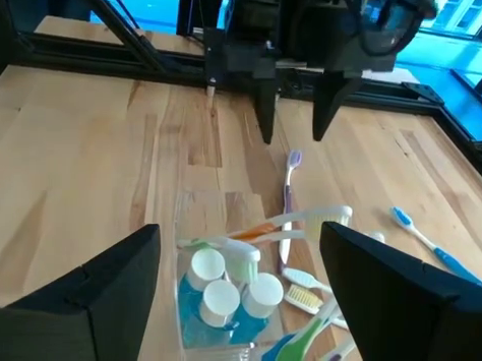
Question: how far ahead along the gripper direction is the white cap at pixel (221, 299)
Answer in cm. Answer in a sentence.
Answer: The along-axis distance from the fingertips to the white cap at pixel (221, 299) works out to 6.3 cm.

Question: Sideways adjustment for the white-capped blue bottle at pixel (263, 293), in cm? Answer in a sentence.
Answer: Centering the tool tip on the white-capped blue bottle at pixel (263, 293) calls for a sideways translation of 2.0 cm right.

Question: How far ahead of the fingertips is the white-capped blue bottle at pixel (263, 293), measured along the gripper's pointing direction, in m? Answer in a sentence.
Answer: Ignoring sideways offset, the white-capped blue bottle at pixel (263, 293) is ahead of the fingertips along the gripper's pointing direction by 0.070 m.

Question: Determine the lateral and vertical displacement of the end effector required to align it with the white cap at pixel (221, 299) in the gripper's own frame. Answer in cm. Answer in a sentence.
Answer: To line the gripper up with the white cap at pixel (221, 299) in its own frame, it should move 0.7 cm left and 8.2 cm down.

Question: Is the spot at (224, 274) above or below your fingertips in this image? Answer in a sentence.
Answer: The spot at (224, 274) appears below the fingertips in the image.

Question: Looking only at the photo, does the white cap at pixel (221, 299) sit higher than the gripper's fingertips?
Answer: No.

